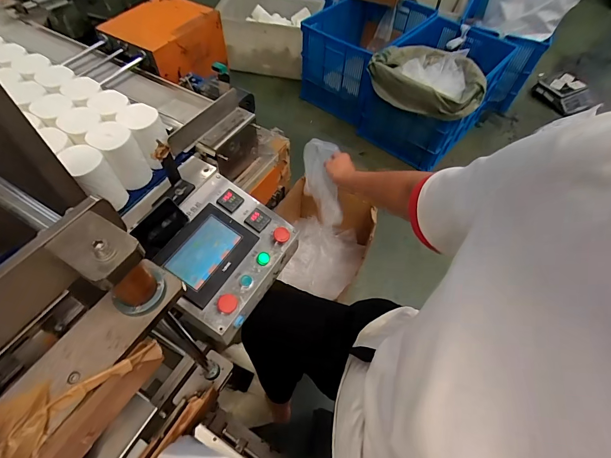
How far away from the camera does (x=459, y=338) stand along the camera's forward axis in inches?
9.69

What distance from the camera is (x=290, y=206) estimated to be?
1.530 m

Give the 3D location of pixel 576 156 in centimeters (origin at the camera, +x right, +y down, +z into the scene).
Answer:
(17.2, -4.6, 21.1)

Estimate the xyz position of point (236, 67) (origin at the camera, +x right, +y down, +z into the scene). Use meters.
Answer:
(-0.518, -1.203, 2.491)

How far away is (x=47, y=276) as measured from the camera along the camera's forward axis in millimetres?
322

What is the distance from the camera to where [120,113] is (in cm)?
74.8

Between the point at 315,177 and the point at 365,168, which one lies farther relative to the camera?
the point at 365,168

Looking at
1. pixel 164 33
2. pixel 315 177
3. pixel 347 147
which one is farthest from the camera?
pixel 347 147

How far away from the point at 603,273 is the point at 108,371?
1.273 feet

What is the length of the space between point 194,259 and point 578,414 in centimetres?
68.1

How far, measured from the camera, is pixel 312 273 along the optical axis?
1448mm

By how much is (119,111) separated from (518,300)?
2.724 ft

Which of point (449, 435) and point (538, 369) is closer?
point (538, 369)

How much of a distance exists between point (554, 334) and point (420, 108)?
1851mm

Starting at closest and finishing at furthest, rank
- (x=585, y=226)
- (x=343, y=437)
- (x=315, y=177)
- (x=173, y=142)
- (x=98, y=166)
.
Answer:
(x=585, y=226) → (x=343, y=437) → (x=98, y=166) → (x=173, y=142) → (x=315, y=177)

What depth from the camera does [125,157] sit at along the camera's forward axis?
736 millimetres

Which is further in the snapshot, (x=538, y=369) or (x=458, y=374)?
(x=458, y=374)

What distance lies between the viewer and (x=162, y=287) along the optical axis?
369 mm

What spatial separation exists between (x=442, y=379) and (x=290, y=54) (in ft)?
8.146

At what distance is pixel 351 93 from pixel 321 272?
1.361 metres

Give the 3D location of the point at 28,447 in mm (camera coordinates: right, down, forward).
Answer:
(-239, 188, 287)

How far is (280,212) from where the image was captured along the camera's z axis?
156.6 centimetres

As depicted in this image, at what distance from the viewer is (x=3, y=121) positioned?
40.6 centimetres
